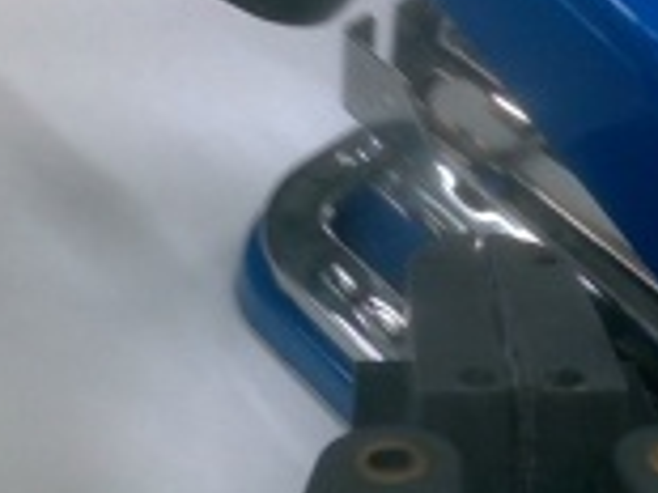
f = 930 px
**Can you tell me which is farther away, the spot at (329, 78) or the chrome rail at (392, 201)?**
The spot at (329, 78) sits farther back.

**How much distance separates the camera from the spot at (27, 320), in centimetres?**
Approximately 14.2 cm.

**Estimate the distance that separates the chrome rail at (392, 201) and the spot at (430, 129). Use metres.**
Just about 0.013 m.

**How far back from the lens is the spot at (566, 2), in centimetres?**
The camera is 8.0 cm from the spot at (566, 2).

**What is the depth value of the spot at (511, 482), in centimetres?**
Estimated at 7.0 cm.

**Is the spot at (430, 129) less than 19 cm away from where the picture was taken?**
yep

